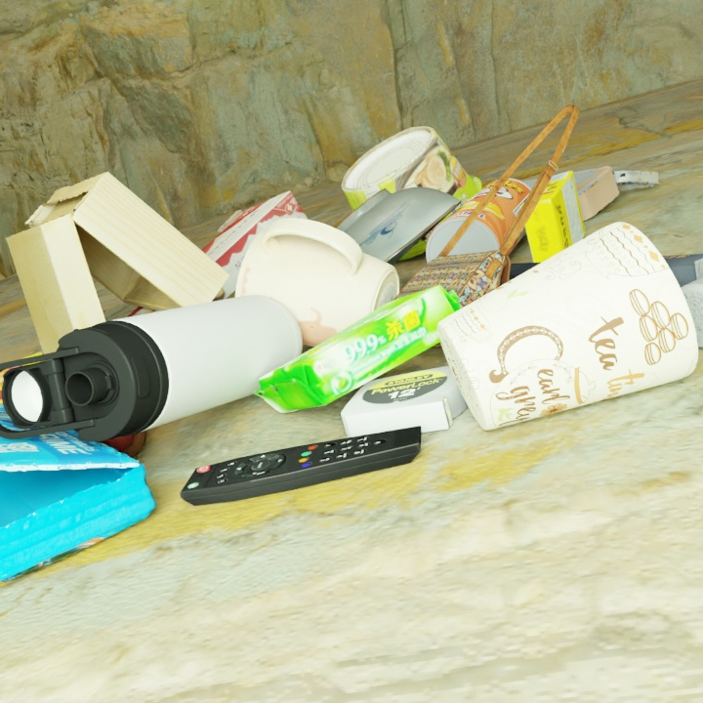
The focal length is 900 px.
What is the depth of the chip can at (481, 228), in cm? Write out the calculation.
Edges: (426, 261), (523, 182)
Physical size parallel to the image plane: about 11.7 cm
Size in pixels = sqrt((523 - 426)^2 + (261 - 182)^2) = 125 px
Depth = focal length * physical size / size in pixels = 900 * 11.7 / 125 = 84.2 cm
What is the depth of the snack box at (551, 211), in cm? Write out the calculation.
Edges: (554, 174), (553, 255)
Physical size parallel to the image plane: about 7.0 cm
Size in pixels = sqrt((554 - 553)^2 + (255 - 174)^2) = 81 px
Depth = focal length * physical size / size in pixels = 900 * 7.0 / 81 = 77.8 cm
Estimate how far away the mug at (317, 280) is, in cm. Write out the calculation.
Edges: (254, 236), (367, 315)
Physical size parallel to the image plane: about 10.1 cm
Size in pixels = sqrt((367 - 254)^2 + (315 - 236)^2) = 138 px
Depth = focal length * physical size / size in pixels = 900 * 10.1 / 138 = 65.9 cm
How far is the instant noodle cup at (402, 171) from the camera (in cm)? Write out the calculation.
Edges: (341, 189), (479, 178)
Physical size parallel to the image plane: about 15.6 cm
Size in pixels = sqrt((479 - 341)^2 + (189 - 178)^2) = 138 px
Depth = focal length * physical size / size in pixels = 900 * 15.6 / 138 = 101.7 cm
